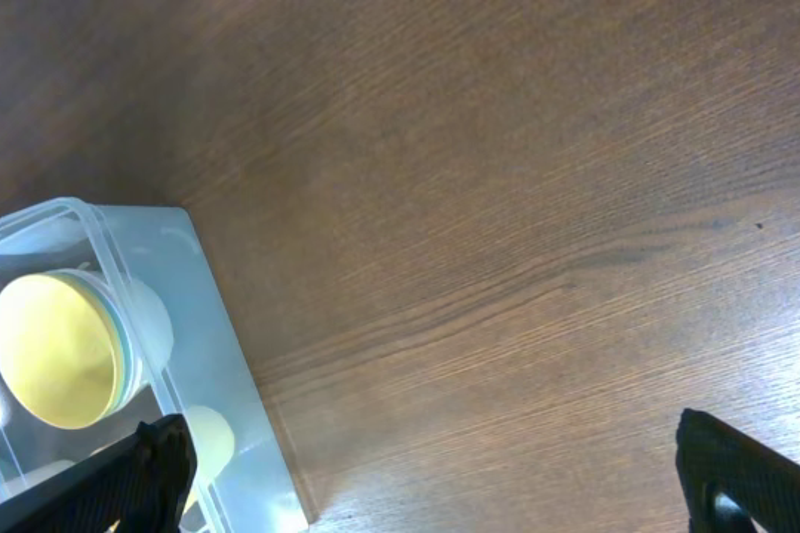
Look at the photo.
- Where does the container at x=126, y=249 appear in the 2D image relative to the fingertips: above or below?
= above
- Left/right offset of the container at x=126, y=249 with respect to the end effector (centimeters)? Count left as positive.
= 19.4
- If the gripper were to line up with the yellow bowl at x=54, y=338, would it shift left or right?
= left
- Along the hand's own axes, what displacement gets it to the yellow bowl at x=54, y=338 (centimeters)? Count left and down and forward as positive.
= (27.9, 12.7, 22.8)
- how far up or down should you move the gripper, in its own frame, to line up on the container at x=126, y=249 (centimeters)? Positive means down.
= 4.8
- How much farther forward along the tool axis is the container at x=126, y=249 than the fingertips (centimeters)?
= 21.2
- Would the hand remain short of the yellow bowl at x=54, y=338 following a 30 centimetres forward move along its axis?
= no
